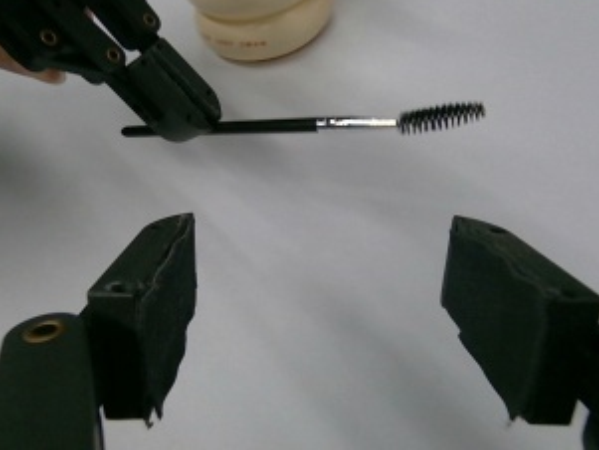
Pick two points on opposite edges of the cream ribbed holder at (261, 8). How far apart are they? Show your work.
Physical span: about 9.4 cm
Opposite edges: (196, 16), (329, 16)
Span in the image = 329 - 196 = 133 px
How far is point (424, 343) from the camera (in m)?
0.183
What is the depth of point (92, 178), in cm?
28.3
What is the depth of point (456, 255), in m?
0.092
